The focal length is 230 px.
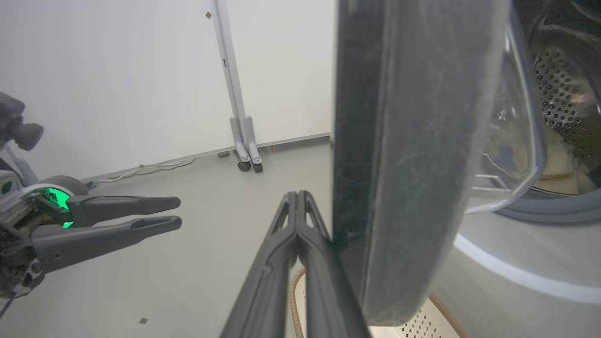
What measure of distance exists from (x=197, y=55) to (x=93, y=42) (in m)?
0.358

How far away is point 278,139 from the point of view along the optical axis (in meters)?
1.247

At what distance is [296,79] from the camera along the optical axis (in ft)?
3.707

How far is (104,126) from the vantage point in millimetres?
916

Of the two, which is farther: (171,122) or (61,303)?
(171,122)

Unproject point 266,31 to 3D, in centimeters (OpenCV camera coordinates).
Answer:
(-15.0, -59.9, 101.2)

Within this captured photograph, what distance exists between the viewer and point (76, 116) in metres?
0.852

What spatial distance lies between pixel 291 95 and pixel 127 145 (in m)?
0.771

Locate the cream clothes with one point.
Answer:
(558,162)

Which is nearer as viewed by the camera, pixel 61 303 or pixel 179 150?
pixel 61 303

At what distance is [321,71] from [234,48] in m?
0.410

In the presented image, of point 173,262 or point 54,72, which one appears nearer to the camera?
point 173,262

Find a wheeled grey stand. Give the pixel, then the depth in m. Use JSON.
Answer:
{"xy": [242, 136], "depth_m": 1.145}

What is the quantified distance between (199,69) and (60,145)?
0.614 metres

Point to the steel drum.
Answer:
(563,94)

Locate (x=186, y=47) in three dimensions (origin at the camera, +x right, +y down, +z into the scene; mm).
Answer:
(-475, -497, 946)

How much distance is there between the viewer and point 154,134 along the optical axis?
0.997 m

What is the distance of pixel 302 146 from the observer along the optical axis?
1331mm

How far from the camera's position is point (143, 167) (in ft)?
3.444

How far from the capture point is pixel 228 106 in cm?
104.5
